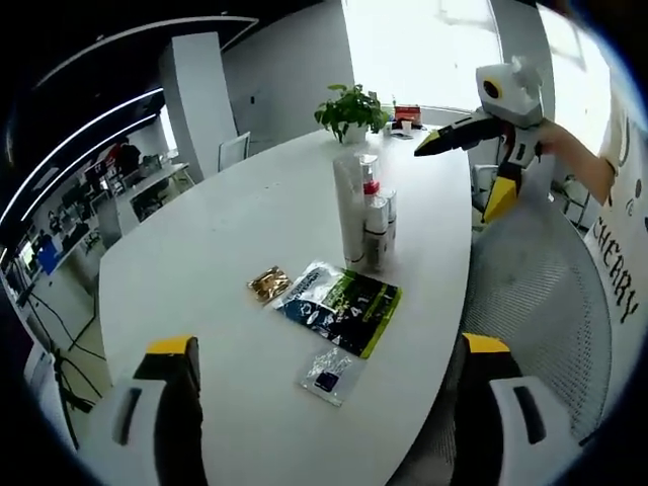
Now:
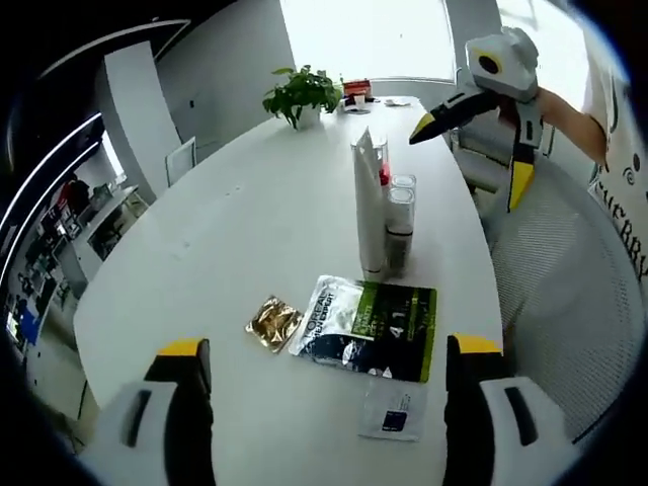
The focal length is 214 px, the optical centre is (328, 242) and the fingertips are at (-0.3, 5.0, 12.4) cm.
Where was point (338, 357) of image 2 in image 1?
[305, 318]
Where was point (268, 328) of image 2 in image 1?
[264, 287]
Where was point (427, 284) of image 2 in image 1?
[397, 282]
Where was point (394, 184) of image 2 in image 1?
[377, 194]
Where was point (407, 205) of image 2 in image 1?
[379, 209]
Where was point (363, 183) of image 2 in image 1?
[341, 188]
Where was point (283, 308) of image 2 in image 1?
[280, 276]
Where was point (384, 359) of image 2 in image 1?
[339, 330]
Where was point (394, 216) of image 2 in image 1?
[369, 217]
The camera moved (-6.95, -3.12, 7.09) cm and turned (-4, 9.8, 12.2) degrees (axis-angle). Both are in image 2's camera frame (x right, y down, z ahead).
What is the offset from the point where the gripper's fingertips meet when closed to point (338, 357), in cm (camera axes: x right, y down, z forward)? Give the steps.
Match in image 1: (305, 318)
Lens distortion: small
Without the rotation = (305, 318) rotated by (4, -9.8, -12.2) degrees = (284, 310)
Shift in x = 284 - 338 = -54 px
Pixels from centre = 284 - 328 = -44 px
Depth = (focal length * move right - pixels from centre * move ahead) / shift = (214 * (-6.95) - (-44) * 7.09) / (-54) = (-1487.3 - (-311.96)) / (-54) = -1175.34 / (-54) = 21.8 cm
Right of the camera ~ 1.1 cm
Down from the camera ~ 13.1 cm
From the fingertips = (right, down, depth) - fingertips = (1.1, 13.1, 21.8) - (-0.3, 5.0, 12.4) = (1.4, 8.1, 9.4) cm
Is that point where the fingertips would close? no
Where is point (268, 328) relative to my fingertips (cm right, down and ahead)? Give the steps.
Match in image 1: (264, 287)
Lens distortion: too large to triangulate
Depth ~ 25.0 cm
Right of the camera ~ -7.7 cm
Down from the camera ~ 11.0 cm
From the fingertips = (right, down, depth) - fingertips = (-7.7, 11.0, 25.0) - (-0.3, 5.0, 12.4) = (-7.4, 6.0, 12.6) cm
Is that point where the fingertips would close? no
